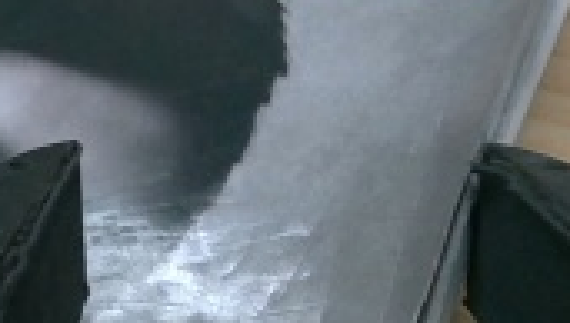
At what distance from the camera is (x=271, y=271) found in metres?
0.10

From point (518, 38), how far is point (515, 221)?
0.06 metres

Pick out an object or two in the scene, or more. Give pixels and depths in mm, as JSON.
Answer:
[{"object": "cover", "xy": [178, 81], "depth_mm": 137}]

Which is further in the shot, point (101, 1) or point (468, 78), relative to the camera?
point (101, 1)

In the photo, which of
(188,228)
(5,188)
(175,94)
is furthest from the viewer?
(175,94)

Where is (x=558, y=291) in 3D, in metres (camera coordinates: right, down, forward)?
(0.028, 0.014, 0.079)

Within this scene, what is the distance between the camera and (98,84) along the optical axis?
14.2cm

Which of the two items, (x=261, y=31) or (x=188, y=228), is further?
(x=261, y=31)

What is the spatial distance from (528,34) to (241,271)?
0.07 meters

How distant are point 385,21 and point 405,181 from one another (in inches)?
1.95

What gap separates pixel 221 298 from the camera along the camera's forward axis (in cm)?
9.8

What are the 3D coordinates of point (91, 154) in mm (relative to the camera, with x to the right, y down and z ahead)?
(-34, -1, 126)

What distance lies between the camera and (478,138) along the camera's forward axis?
112 millimetres

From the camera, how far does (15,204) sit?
0.08m

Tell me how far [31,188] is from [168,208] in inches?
1.21

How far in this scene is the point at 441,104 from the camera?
0.12m

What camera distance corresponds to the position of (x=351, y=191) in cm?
10.8

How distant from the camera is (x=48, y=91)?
0.464 ft
